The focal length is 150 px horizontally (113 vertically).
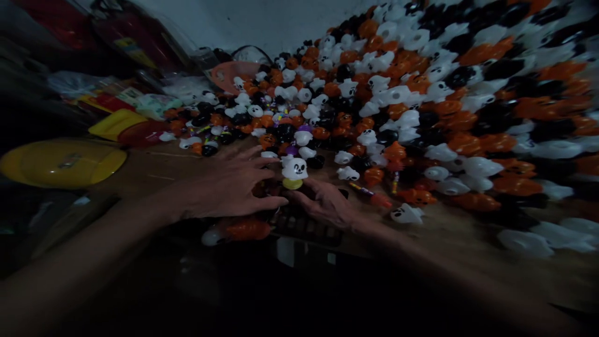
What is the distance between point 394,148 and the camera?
0.272 meters

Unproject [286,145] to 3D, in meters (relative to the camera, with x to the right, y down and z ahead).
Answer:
(-0.040, -0.069, 0.353)

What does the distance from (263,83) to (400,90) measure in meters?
0.411

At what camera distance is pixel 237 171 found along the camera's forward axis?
0.553 feet

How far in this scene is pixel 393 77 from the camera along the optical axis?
1.008 feet

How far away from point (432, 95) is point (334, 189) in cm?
29.4

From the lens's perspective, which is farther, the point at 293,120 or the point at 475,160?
the point at 293,120

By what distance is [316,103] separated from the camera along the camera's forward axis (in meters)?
0.349

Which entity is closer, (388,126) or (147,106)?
(388,126)

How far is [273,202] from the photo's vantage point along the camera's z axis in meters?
0.175

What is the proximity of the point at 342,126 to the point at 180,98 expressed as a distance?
757 millimetres

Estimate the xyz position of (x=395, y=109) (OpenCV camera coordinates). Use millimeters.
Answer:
(187, -155, 297)

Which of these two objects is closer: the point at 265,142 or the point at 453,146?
the point at 453,146

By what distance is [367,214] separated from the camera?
0.893 ft

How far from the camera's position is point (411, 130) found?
283 mm

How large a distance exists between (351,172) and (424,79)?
0.844 feet

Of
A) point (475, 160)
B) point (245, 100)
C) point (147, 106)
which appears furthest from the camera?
point (147, 106)

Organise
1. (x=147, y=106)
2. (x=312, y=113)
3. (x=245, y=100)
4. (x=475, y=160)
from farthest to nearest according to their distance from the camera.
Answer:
(x=147, y=106) → (x=245, y=100) → (x=312, y=113) → (x=475, y=160)

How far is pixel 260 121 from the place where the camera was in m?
0.396

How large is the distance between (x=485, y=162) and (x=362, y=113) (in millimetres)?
232

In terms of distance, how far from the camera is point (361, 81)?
321 mm

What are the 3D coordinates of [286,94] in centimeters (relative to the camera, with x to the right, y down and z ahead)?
(-4.1, -25.0, 37.8)

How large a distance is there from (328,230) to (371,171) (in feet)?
0.535
